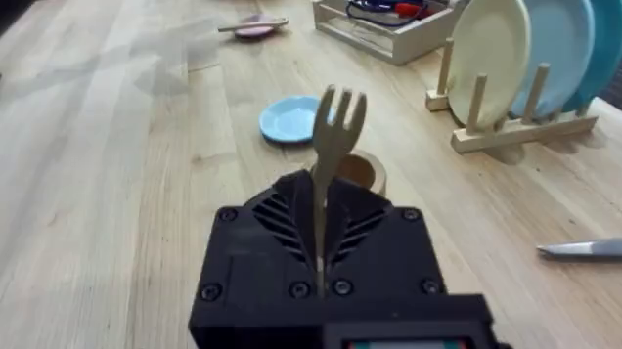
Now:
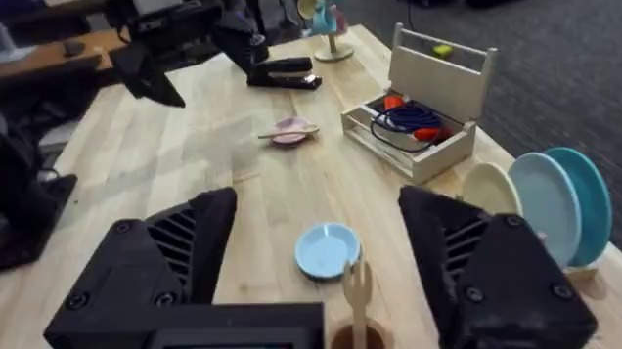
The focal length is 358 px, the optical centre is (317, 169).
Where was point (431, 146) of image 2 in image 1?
[414, 20]
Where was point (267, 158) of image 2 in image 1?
[228, 51]
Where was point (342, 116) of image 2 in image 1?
[314, 5]
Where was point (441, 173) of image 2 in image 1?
[423, 55]
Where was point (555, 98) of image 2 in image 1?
hidden
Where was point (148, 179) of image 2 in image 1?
[87, 73]
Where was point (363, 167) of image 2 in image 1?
[337, 54]
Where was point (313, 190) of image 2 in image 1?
[280, 74]
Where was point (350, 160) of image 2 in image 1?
[323, 49]
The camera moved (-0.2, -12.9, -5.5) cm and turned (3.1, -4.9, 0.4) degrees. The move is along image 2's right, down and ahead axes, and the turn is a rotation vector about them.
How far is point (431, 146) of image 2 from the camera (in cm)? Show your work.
In image 1: (414, 20)
Lens distortion: small
Without the rotation = (414, 20) rotated by (-3.1, 4.9, -0.4) degrees = (444, 38)
Shift in y = 38 - 146 = -108 px
Pixels from centre = 38 - 169 = -131 px
Depth = (focal length * move down - pixels from centre * move ahead) / shift = (358 * (-12.9) - (-131) * (-5.5)) / (-108) = (-4618.2 - 720.5) / (-108) = -5338.7 / (-108) = 49.4 cm
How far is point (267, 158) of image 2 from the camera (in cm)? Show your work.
In image 1: (228, 51)
Lens distortion: small
Without the rotation = (228, 51) rotated by (-3.1, 4.9, -0.4) degrees = (260, 74)
Shift in y = 74 - 158 = -84 px
Pixels from centre = 74 - 169 = -95 px
Depth = (focal length * move down - pixels from centre * move ahead) / shift = (358 * (-12.9) - (-95) * (-5.5)) / (-84) = (-4618.2 - 522.5) / (-84) = -5140.7 / (-84) = 61.2 cm
